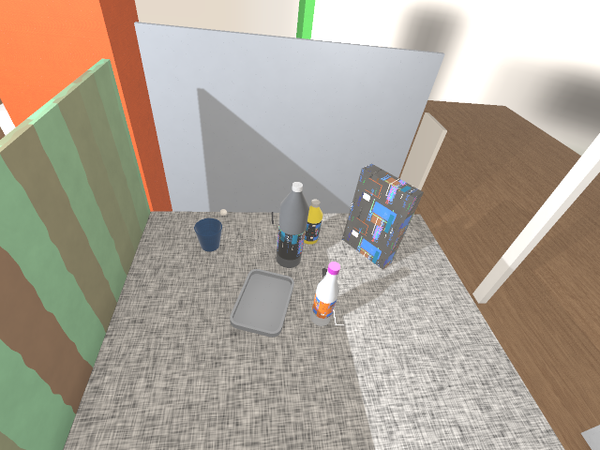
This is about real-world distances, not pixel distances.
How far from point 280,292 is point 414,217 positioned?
708mm

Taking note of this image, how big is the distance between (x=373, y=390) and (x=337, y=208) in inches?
40.74

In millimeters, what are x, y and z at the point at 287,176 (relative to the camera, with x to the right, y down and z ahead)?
(-61, -234, 1521)

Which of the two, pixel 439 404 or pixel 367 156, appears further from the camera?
pixel 367 156

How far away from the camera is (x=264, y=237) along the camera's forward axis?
115.9 cm

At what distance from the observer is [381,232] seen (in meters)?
1.040

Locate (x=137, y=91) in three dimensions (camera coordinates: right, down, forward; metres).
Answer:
(-0.933, -0.766, 1.797)

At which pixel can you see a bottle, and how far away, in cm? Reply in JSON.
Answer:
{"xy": [326, 296], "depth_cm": 82.0}

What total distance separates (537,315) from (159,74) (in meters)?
2.730

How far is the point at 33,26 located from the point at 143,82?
57.7cm

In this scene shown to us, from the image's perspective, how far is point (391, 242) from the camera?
1.024m

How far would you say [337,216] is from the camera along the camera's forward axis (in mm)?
1302

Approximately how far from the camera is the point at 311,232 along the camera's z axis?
1118mm

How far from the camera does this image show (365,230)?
1.088 meters

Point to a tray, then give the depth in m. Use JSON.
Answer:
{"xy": [262, 303], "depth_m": 0.945}

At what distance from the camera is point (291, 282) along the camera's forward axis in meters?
1.007

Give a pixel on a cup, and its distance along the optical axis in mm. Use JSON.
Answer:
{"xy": [208, 229], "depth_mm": 1097}

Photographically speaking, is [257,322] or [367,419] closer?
[367,419]

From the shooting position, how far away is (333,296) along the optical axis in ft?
2.699

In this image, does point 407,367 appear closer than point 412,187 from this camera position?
Yes
